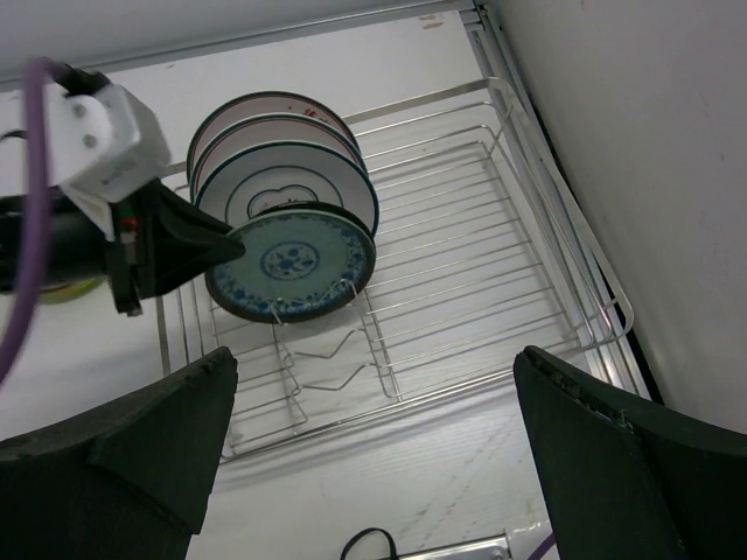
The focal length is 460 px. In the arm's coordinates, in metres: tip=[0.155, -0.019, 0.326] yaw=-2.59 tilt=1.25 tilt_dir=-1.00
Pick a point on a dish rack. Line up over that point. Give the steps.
Dish rack: pixel (483, 274)
Where the gripper would land: (401, 439)
Gap right in the image: about 0.099 m
Gap up in the image: about 0.178 m
Image right, in the arm's axes = (cos(yaw), sin(yaw)) = (cos(-2.59), sin(-2.59)) = (-0.852, -0.524)
Image up, in the arm's axes = (-sin(yaw), cos(yaw)) = (0.524, -0.852)
Move = gap right * image right + gap up * image up = 0.099 * (-0.852, -0.524) + 0.178 * (0.524, -0.852) = (0.009, -0.204) m
New position = tip + move = (0.155, -0.019) + (0.009, -0.204) = (0.164, -0.223) m
Length of the move = sqrt(0.009^2 + (-0.204)^2) = 0.204 m
Lined up already (within 0.02 m)? 0.204 >= 0.02, so no
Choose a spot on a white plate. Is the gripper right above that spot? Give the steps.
White plate: pixel (271, 174)
Where the gripper would land: (401, 439)
Gap right in the image: about -0.109 m
Gap up in the image: about 0.223 m
Image right, in the arm's axes = (cos(yaw), sin(yaw)) = (cos(-2.59), sin(-2.59)) = (-0.852, -0.524)
Image up, in the arm's axes = (-sin(yaw), cos(yaw)) = (0.524, -0.852)
Move = gap right * image right + gap up * image up = -0.109 * (-0.852, -0.524) + 0.223 * (0.524, -0.852) = (0.210, -0.133) m
New position = tip + move = (0.155, -0.019) + (0.210, -0.133) = (0.365, -0.152) m
Length of the move = sqrt(0.210^2 + (-0.133)^2) = 0.249 m
Lined up (within 0.02 m)? 0.249 >= 0.02, so no
